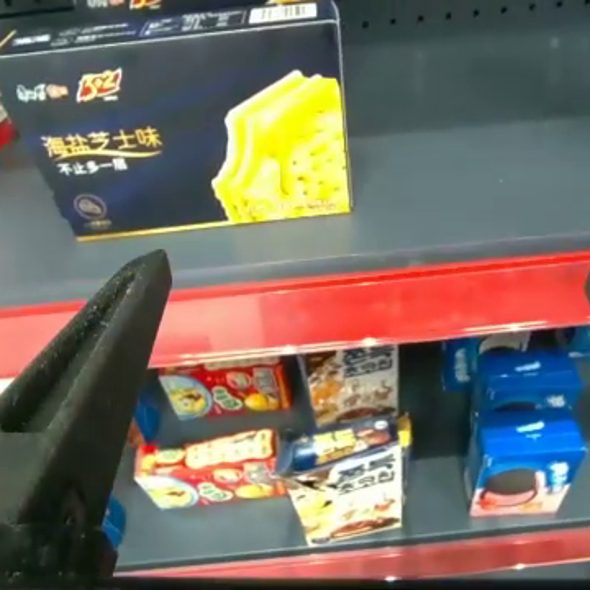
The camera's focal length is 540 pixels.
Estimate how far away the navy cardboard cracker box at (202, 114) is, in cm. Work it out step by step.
Physical size ~ 15.8 cm
Edges: (22, 132), (345, 100)
Apparent size = sqrt((345 - 22)**2 + (132 - 100)**2) = 325 px
Depth = focal length * physical size / apparent size = 540 * 15.8 / 325 = 26.3 cm
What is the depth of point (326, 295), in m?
0.281
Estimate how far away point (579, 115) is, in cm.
36.2
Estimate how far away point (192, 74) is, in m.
0.245
